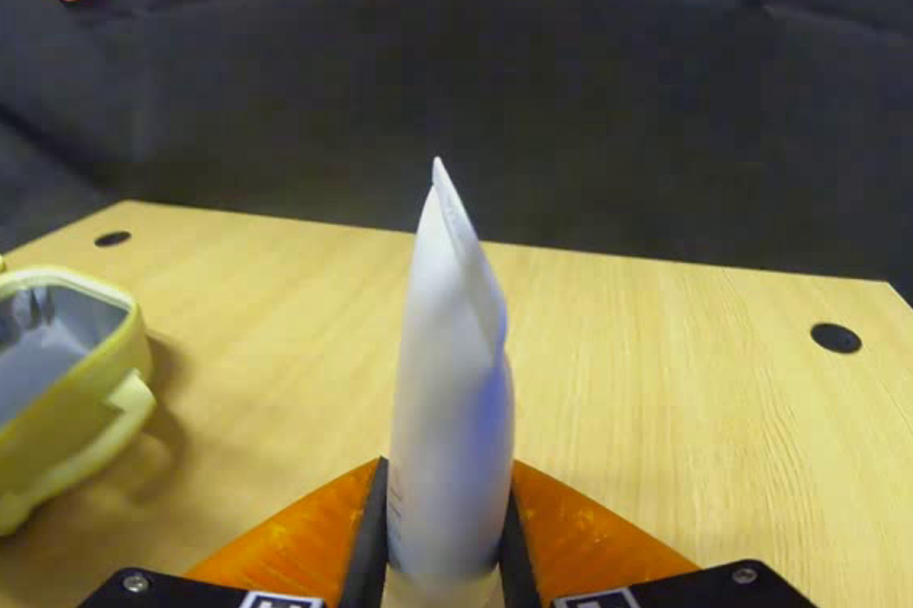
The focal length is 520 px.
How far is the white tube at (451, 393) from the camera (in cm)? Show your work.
Physical span ≈ 2.2 cm
Edges: (397, 390), (513, 397)
Span in pixels = √((513 − 397)² + (397 − 390)²) = 116 px
Depth = focal length × physical span ÷ span in pixels = 520 × 2.2 ÷ 116 = 9.9 cm
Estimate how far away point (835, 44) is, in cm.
32.0
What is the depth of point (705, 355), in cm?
37.1
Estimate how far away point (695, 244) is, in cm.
49.5
